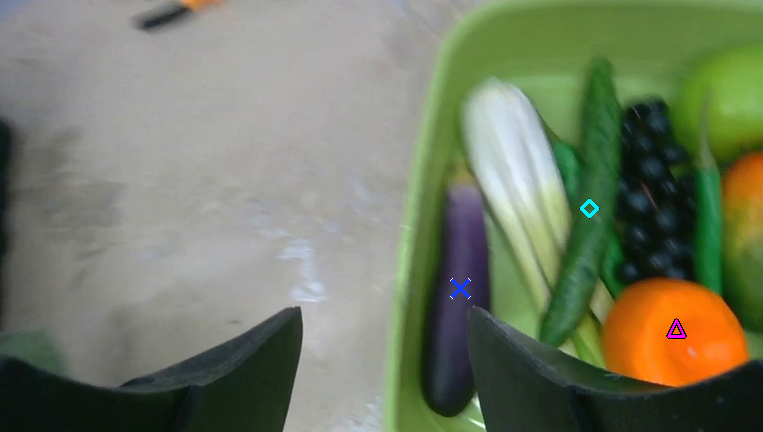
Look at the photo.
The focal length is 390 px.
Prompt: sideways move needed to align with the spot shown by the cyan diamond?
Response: Right: 14.2 cm.

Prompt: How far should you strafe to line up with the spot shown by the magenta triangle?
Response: Right: 17.4 cm.

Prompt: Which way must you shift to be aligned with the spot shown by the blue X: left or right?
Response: Right.

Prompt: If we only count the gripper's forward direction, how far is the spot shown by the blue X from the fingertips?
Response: 9.5 cm.

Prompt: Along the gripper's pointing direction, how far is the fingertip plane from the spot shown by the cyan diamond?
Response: 11.8 cm.

